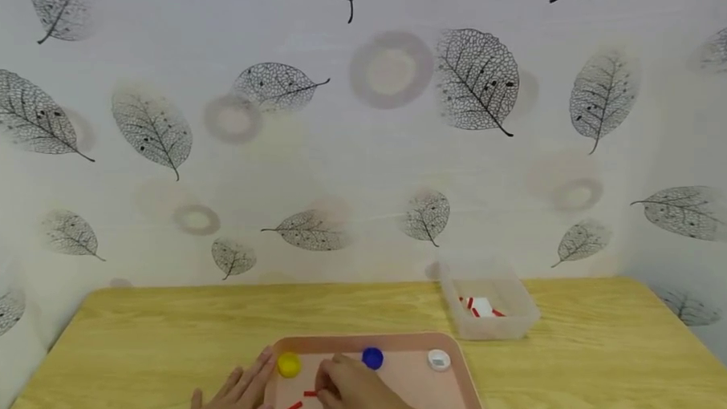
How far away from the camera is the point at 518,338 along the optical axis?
0.631 m

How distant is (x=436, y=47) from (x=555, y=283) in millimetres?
511

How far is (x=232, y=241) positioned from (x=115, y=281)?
249mm

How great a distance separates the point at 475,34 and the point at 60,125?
0.546 metres

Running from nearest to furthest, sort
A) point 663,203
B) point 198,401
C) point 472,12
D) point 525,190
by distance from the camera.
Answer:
point 472,12, point 198,401, point 525,190, point 663,203

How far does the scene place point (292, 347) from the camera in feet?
1.866

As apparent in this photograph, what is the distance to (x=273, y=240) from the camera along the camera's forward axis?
2.028 ft

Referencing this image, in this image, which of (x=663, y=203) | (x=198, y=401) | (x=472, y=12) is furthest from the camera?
(x=663, y=203)

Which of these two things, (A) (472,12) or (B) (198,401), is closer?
(A) (472,12)

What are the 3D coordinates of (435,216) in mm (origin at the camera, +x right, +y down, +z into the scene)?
(111, 21, 627)

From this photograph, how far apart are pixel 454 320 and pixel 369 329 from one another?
0.138m

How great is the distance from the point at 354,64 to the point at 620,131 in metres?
0.382

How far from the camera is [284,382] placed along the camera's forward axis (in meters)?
0.551

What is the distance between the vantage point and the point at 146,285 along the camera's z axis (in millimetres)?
664

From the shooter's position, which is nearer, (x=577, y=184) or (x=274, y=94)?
(x=274, y=94)

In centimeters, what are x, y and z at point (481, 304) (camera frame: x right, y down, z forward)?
(18.7, 17.9, 66.5)

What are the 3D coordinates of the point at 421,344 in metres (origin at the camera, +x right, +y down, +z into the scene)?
(0.082, 0.229, 0.598)

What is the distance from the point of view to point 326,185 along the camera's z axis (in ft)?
1.829

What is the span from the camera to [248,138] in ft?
1.581

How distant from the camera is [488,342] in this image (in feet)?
2.047

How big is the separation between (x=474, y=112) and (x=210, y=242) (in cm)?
46.1

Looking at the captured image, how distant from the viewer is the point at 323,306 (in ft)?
2.181

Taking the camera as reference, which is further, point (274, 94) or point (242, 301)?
point (242, 301)
